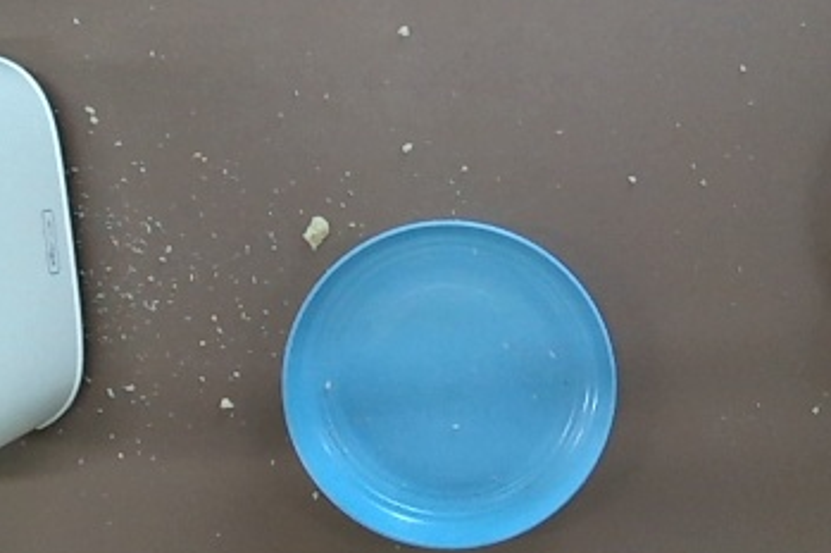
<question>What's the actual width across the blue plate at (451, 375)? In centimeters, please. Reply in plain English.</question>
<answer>The blue plate at (451, 375) is roughly 19.7 centimeters across.</answer>
